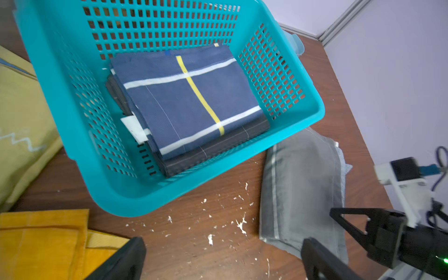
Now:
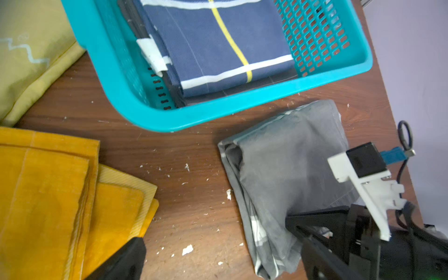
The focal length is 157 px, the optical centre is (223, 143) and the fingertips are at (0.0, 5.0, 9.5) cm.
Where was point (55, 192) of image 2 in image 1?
[47, 265]
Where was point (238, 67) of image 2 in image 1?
[210, 126]
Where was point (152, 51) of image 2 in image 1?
[134, 126]
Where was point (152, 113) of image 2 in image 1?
[132, 202]
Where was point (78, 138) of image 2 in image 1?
[69, 210]
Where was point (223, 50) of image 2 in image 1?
[198, 112]
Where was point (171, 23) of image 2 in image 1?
[150, 100]
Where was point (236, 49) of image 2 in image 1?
[208, 109]
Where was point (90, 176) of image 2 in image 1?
[79, 244]
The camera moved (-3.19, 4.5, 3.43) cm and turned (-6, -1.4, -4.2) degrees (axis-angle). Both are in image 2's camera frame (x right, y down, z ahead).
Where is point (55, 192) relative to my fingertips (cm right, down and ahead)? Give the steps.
Same point in image 1: (47, 265)
Lens distortion: small, but non-square pixels can throw off triangulation
Depth: about 13.8 cm
Right of the camera: about -14.8 cm
Down from the camera: about 4.1 cm
Offset = (right, down, depth) - fingertips = (-14.8, 4.1, 13.8) - (0.0, 5.0, 9.5) = (-14.8, -0.9, 4.3) cm
Between the fingers? no
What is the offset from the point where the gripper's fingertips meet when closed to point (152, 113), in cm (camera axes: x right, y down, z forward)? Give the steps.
Same point in image 1: (132, 202)
Lens distortion: small, but non-square pixels can throw off triangulation
Depth: about 10.0 cm
Right of the camera: about -4.5 cm
Down from the camera: about -1.7 cm
Offset = (right, down, depth) - fingertips = (-4.5, -1.7, 10.0) - (0.0, 5.0, 9.5) = (-4.5, -6.7, 0.5) cm
Between the fingers? no
